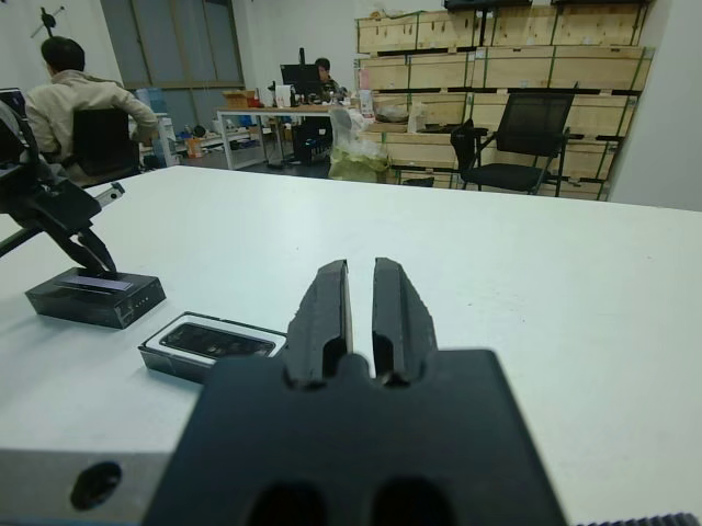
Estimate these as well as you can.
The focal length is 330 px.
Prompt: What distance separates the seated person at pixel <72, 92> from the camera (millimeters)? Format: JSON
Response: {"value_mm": 1543}

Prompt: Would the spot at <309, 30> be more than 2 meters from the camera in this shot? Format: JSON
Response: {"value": true}

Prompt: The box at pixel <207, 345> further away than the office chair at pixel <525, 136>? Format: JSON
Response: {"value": false}

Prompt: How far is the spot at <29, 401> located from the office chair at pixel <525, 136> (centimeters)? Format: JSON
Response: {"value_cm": 249.4}

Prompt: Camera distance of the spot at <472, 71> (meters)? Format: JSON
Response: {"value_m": 2.362}

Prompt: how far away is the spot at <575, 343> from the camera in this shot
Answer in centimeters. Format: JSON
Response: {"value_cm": 26.7}

